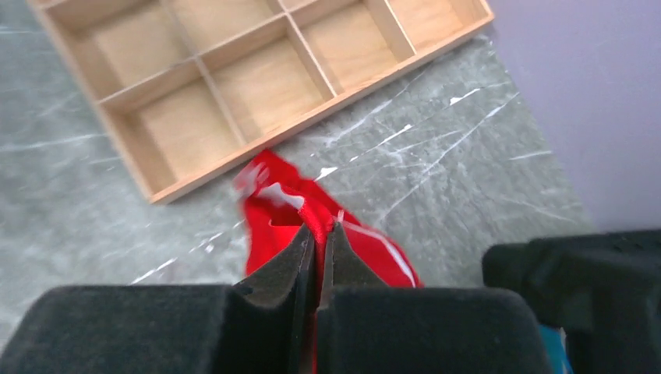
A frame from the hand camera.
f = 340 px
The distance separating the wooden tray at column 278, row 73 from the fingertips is twelve inches.
